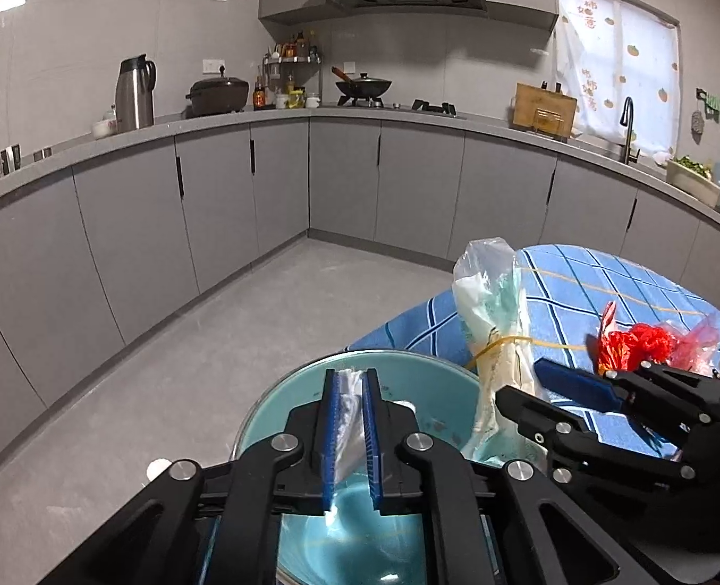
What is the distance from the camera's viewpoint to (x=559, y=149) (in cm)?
111.9

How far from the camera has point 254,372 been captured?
104.3 centimetres

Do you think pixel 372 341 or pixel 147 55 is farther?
pixel 147 55

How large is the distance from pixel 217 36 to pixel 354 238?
59.26 inches

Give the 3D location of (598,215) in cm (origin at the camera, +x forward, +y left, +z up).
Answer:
(116.9, -108.3, 35.2)

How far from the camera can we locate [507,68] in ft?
4.737

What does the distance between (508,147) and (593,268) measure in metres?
1.019

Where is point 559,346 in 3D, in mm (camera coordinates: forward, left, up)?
(276, -196, -51)

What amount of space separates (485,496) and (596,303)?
0.413 meters

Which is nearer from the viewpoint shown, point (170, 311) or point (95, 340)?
point (95, 340)

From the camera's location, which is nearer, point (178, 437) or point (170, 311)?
point (178, 437)

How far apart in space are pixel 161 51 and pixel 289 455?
1893mm

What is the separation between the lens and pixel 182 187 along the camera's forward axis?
1.012m

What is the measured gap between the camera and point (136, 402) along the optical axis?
846mm

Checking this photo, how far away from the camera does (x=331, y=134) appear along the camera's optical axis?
1.558m

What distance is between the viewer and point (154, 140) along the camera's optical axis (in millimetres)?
829

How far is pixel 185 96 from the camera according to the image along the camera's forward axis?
1358 mm

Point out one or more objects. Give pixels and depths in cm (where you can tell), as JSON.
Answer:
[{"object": "blue checked table", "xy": [612, 289], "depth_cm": 39.4}, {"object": "teal bowl", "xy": [426, 401], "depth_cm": 29.7}, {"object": "white tissue wad", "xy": [347, 417]}]
